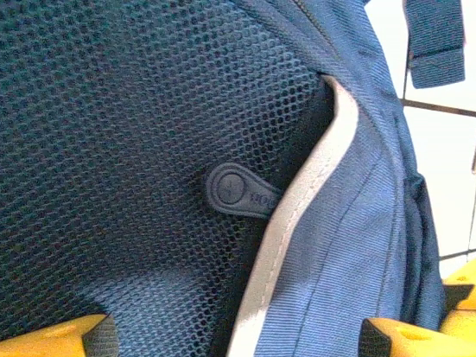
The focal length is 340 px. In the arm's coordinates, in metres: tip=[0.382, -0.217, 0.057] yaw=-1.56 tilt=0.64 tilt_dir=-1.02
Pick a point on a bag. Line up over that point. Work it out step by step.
Bag: pixel (136, 134)
Going straight down, the gripper lands at: (213, 314)
Error right in the image ≈ -0.021 m
Error up in the image ≈ 0.054 m
Image right, in the arm's axes = (cos(yaw), sin(yaw)) = (cos(-1.56), sin(-1.56)) = (0.011, -1.000)
Image up, in the arm's axes = (-sin(yaw), cos(yaw)) = (1.000, 0.011)
Move = error right * image right + error up * image up = -0.021 * (0.011, -1.000) + 0.054 * (1.000, 0.011) = (0.054, 0.022) m
New position = tip + move = (0.382, -0.217) + (0.054, 0.022) = (0.436, -0.195) m
Length of the move = sqrt(0.054^2 + 0.022^2) = 0.058 m
Lined up before the move (within 0.02 m)? 0.058 >= 0.02, so no
